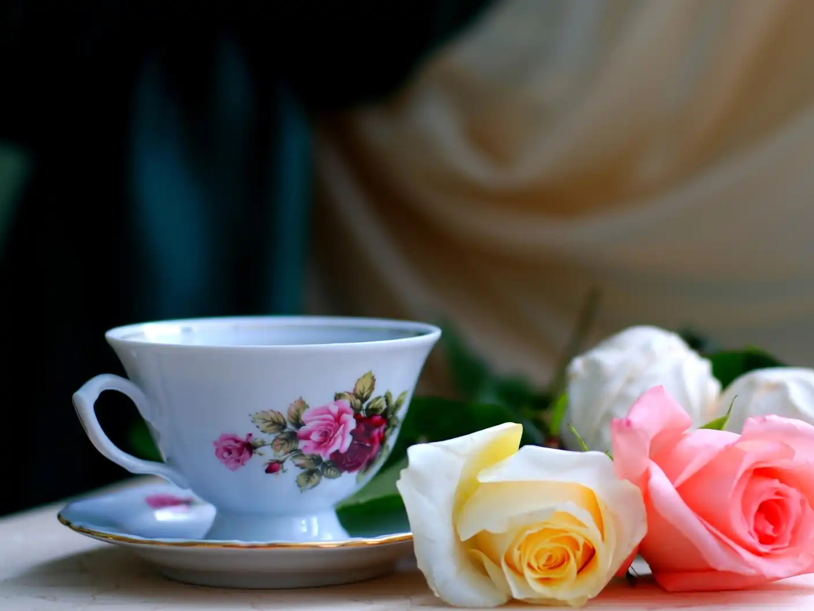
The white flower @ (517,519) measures 2.7 inches across.
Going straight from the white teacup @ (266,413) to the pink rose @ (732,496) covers 5.6 inches.
